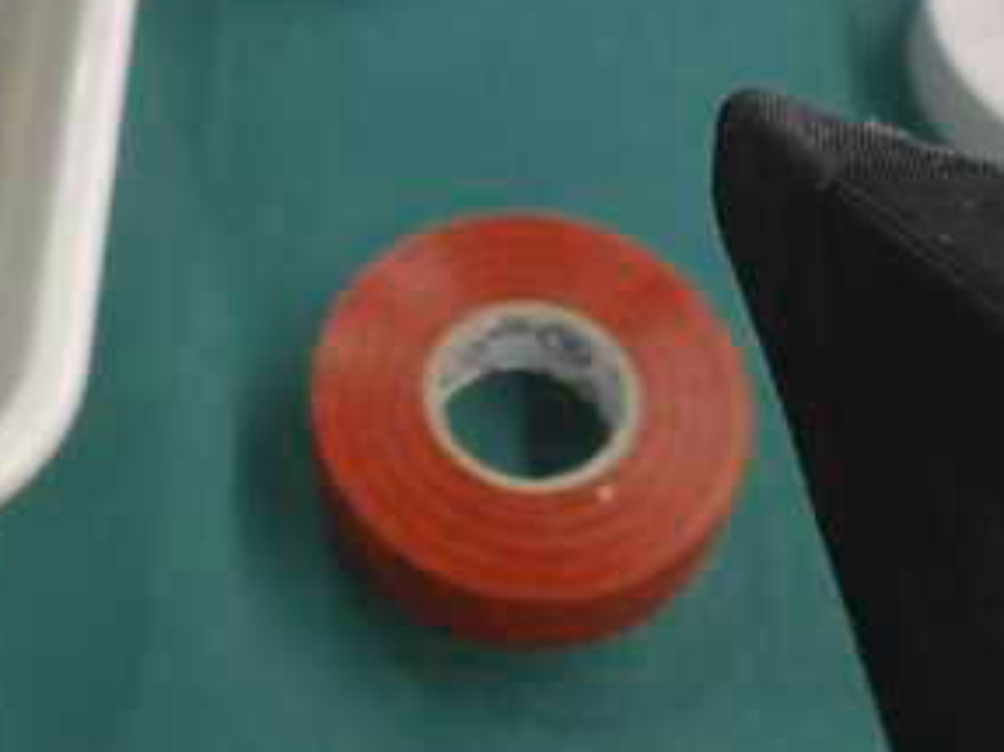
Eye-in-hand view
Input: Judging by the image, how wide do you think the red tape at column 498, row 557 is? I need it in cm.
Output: I'd put it at 7.2 cm.
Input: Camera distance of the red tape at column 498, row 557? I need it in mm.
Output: Roughly 355 mm.
